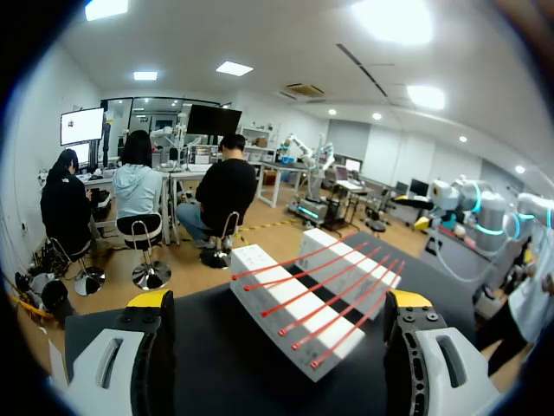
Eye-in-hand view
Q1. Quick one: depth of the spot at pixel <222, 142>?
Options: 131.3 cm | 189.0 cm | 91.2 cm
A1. 131.3 cm

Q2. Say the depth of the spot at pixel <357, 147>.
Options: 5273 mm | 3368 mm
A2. 5273 mm

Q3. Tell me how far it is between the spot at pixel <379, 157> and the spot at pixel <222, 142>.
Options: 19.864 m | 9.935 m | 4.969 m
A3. 4.969 m

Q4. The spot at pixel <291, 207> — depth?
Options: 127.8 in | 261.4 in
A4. 127.8 in

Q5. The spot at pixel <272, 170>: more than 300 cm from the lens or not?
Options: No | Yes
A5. Yes

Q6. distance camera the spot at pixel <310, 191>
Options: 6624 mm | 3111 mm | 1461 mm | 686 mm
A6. 3111 mm

